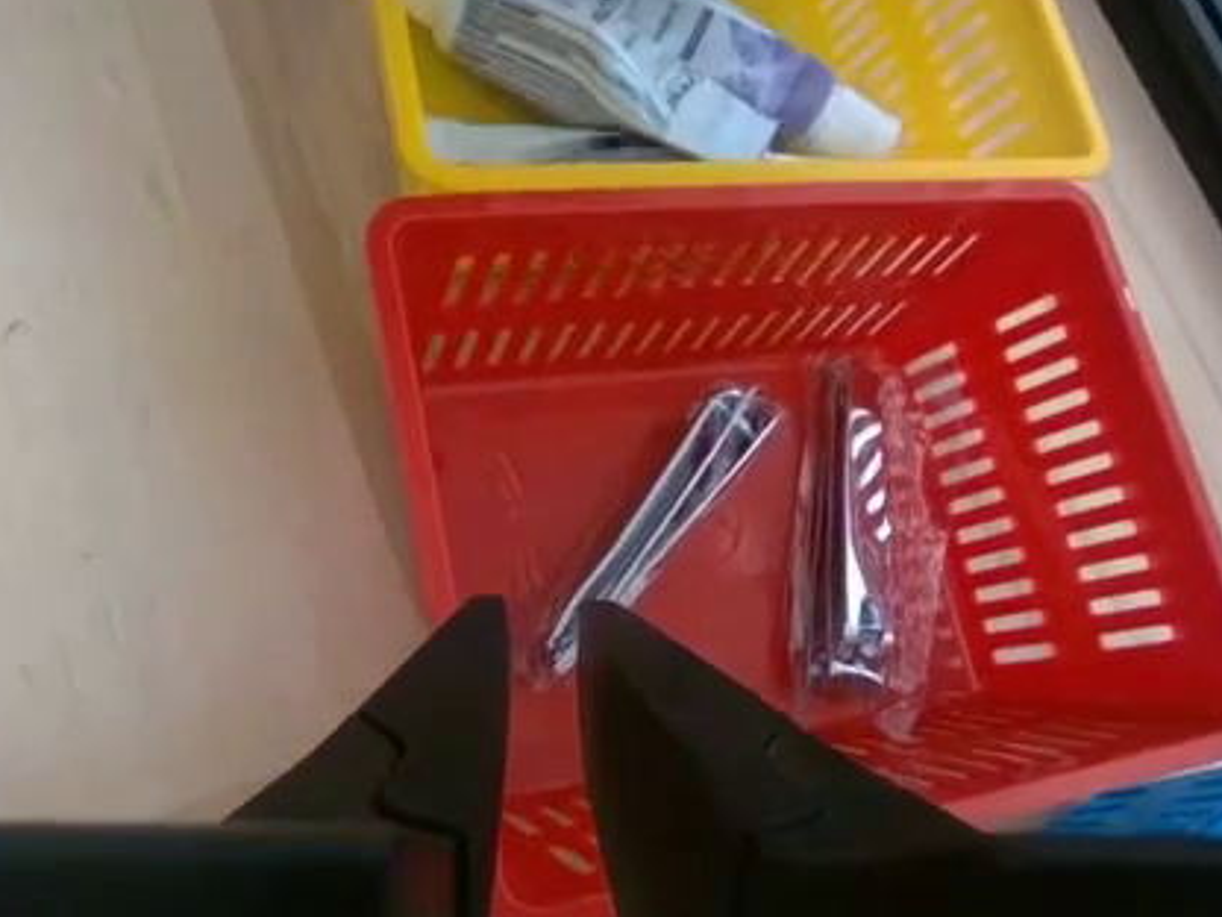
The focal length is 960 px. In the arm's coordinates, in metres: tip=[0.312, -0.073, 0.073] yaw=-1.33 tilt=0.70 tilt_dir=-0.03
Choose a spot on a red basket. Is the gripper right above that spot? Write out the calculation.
Red basket: at (1185, 612)
Going straight down, the gripper lands at: (432, 692)
Gap right in the image ≈ 0.136 m
Gap up in the image ≈ 0.014 m
Image right, in the arm's axes = (cos(yaw), sin(yaw)) = (cos(-1.33), sin(-1.33)) = (0.238, -0.971)
Image up, in the arm's axes = (-sin(yaw), cos(yaw)) = (0.971, 0.238)
Move = gap right × image right + gap up × image up = 0.136 × (0.238, -0.971) + 0.014 × (0.971, 0.238) = (0.046, -0.129) m
Goal = tip + move = (0.312, -0.073) + (0.046, -0.129) = (0.358, -0.202) m
Distance to move = √(0.046² + (-0.129)²) = 0.137 m
Lined up (within 0.02 m)? 0.137 ≥ 0.02, so no
